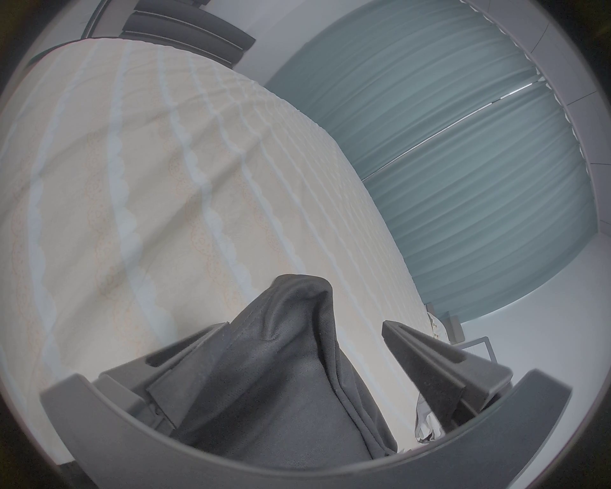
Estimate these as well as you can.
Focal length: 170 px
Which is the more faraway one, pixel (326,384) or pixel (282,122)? pixel (282,122)
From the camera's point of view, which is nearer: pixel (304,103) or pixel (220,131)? pixel (220,131)
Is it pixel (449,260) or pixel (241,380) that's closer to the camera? pixel (241,380)
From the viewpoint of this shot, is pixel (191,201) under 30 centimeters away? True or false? True.
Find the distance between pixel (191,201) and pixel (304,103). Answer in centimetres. 185.3
